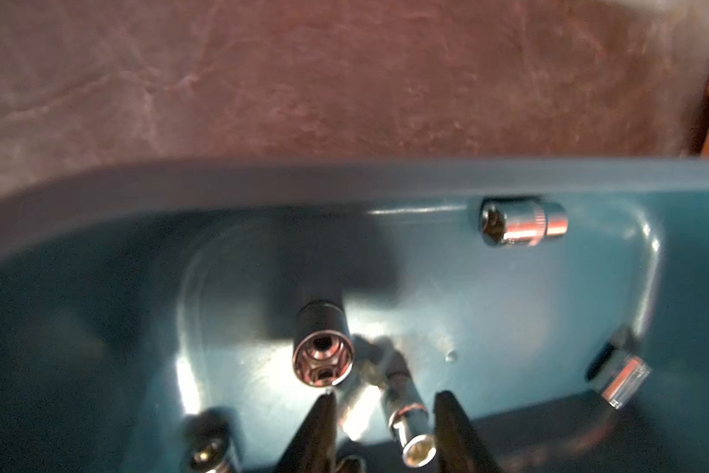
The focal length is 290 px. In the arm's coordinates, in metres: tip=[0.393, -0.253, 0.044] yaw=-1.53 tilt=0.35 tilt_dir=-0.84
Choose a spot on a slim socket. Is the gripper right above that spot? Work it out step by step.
Slim socket: pixel (411, 429)
Where the gripper would land: (367, 354)
Offset right in the image: about 0.010 m
Offset up in the image: about -0.014 m
Image right, in the arm's axes = (cos(yaw), sin(yaw)) = (cos(-1.53), sin(-1.53)) = (0.041, -0.999)
Image up, in the arm's axes = (-sin(yaw), cos(yaw)) = (0.999, 0.041)
Move = offset right * image right + offset up * image up = 0.010 * (0.041, -0.999) + (-0.014) * (0.999, 0.041) = (-0.014, -0.011) m
New position = tip + move = (0.393, -0.253) + (-0.014, -0.011) = (0.379, -0.264) m
Length of the move = sqrt((-0.014)^2 + (-0.011)^2) = 0.018 m
Lined up (within 0.02 m)? 0.018 < 0.02, so yes
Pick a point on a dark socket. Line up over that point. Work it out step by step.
Dark socket: pixel (323, 347)
Where the gripper would land: (367, 354)
Offset right in the image: about -0.018 m
Offset up in the image: about 0.018 m
Image right, in the arm's axes = (cos(yaw), sin(yaw)) = (cos(-1.53), sin(-1.53)) = (0.041, -0.999)
Image up, in the arm's axes = (-sin(yaw), cos(yaw)) = (0.999, 0.041)
Move = offset right * image right + offset up * image up = -0.018 * (0.041, -0.999) + 0.018 * (0.999, 0.041) = (0.017, 0.019) m
New position = tip + move = (0.393, -0.253) + (0.017, 0.019) = (0.410, -0.234) m
Length of the move = sqrt(0.017^2 + 0.019^2) = 0.025 m
Lined up already (within 0.02 m)? 0.025 >= 0.02, so no
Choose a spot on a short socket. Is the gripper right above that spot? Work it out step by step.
Short socket: pixel (524, 221)
Where the gripper would land: (367, 354)
Offset right in the image: about 0.057 m
Offset up in the image: about 0.052 m
Image right, in the arm's axes = (cos(yaw), sin(yaw)) = (cos(-1.53), sin(-1.53)) = (0.041, -0.999)
Image up, in the arm's axes = (-sin(yaw), cos(yaw)) = (0.999, 0.041)
Move = offset right * image right + offset up * image up = 0.057 * (0.041, -0.999) + 0.052 * (0.999, 0.041) = (0.054, -0.055) m
New position = tip + move = (0.393, -0.253) + (0.054, -0.055) = (0.447, -0.308) m
Length of the move = sqrt(0.054^2 + (-0.055)^2) = 0.077 m
Lined up (within 0.02 m)? 0.077 >= 0.02, so no
